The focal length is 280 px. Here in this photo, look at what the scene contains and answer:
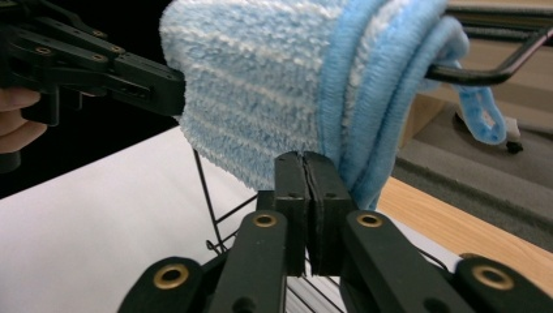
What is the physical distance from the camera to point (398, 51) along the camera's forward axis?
9.9 cm

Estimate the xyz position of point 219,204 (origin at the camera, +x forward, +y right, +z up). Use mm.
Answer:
(416, -82, -70)

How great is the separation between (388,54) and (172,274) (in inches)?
3.78

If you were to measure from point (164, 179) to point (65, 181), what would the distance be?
0.566ft

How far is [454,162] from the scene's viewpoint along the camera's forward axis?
1403mm

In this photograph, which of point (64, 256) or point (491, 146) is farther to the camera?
point (491, 146)

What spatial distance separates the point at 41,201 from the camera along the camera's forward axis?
0.440 metres

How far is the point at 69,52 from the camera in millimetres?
142

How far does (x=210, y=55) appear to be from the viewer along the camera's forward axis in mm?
145

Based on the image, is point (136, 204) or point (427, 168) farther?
point (427, 168)

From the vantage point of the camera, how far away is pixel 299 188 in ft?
0.268

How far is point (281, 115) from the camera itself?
0.438 ft

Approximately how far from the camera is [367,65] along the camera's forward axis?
0.106 metres

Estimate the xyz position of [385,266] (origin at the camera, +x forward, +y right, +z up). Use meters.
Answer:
(0.054, 0.021, -0.021)

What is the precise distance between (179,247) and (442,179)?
131.3 cm

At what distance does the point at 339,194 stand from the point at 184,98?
0.400 feet

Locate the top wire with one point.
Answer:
(494, 72)

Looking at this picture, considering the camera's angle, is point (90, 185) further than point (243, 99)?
Yes
